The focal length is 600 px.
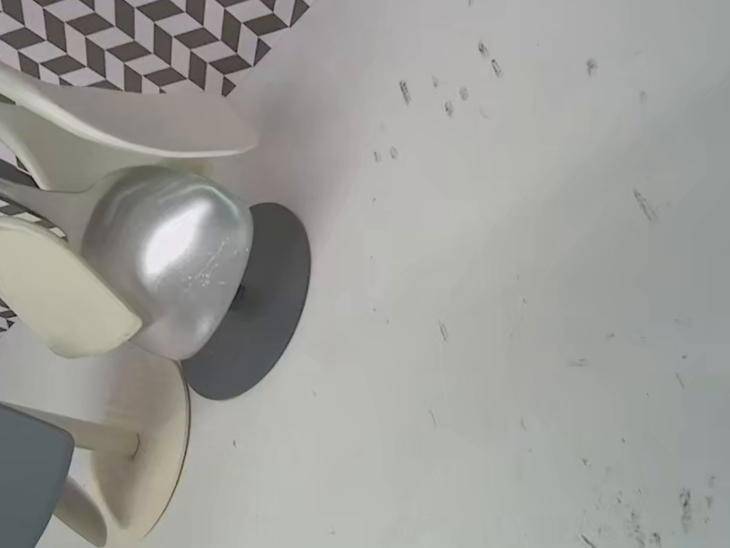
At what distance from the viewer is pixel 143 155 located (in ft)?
0.974

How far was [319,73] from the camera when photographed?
1.370ft

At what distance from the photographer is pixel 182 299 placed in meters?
0.326

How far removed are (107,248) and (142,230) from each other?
0.84 inches

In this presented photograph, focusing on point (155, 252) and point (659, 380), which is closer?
point (659, 380)

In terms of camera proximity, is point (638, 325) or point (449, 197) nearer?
point (638, 325)

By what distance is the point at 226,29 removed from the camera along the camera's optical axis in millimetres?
506

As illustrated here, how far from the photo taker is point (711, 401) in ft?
0.751

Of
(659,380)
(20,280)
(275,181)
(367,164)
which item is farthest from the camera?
(275,181)

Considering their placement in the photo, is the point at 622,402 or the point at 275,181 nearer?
the point at 622,402

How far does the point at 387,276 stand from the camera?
32.6 cm

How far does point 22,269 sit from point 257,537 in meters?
0.184

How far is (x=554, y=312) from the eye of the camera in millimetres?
268

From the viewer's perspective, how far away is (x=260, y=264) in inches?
15.32

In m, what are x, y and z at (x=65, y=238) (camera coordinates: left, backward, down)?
(0.163, -0.300, -0.018)

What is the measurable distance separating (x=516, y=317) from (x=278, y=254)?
0.524 ft

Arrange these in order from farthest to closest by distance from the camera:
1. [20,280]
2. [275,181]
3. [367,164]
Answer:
[275,181] > [367,164] > [20,280]

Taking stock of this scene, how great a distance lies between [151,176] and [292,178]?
11.2cm

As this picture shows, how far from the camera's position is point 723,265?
23.9cm

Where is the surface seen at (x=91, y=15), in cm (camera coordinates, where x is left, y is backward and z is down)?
(22.8, -46.5, -20.4)

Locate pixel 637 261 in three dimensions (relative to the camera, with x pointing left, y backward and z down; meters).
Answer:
(-0.097, -0.256, -0.005)

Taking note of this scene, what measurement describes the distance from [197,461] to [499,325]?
0.207m

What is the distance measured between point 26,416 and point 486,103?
296mm
